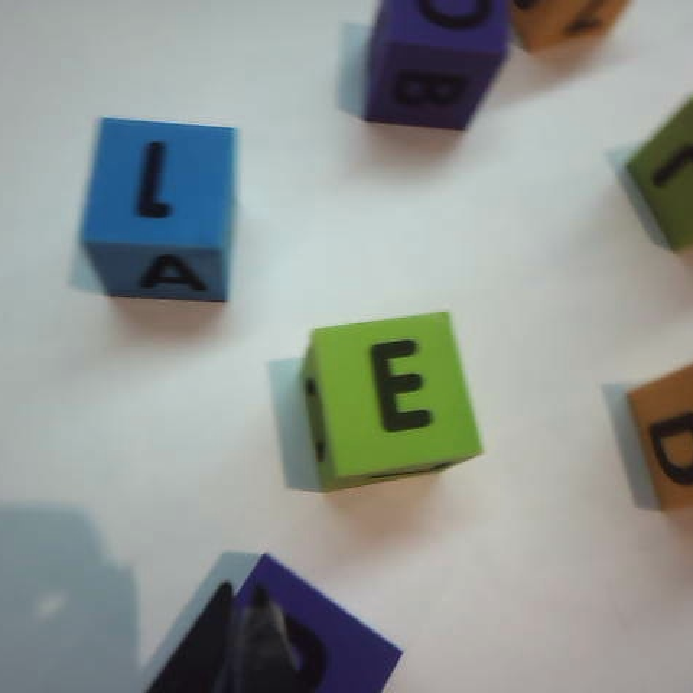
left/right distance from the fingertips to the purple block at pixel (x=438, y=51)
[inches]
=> 2.4 in right.
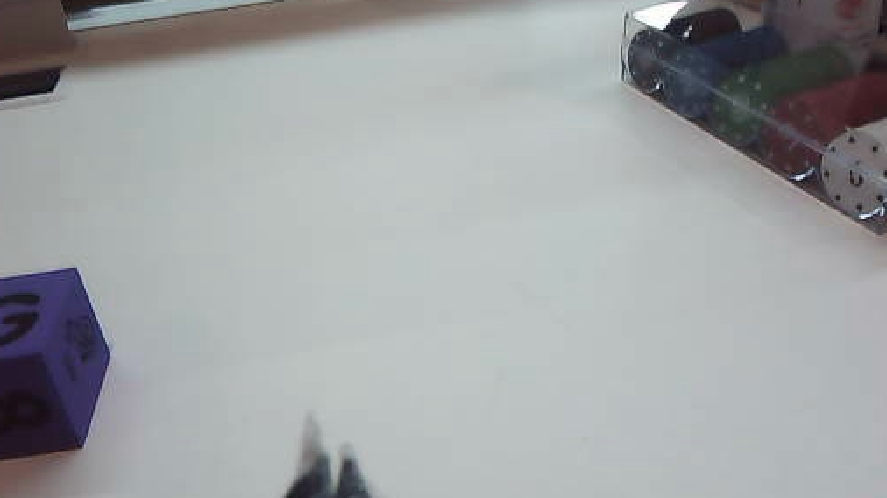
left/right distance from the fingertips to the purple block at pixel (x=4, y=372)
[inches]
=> 5.5 in left.
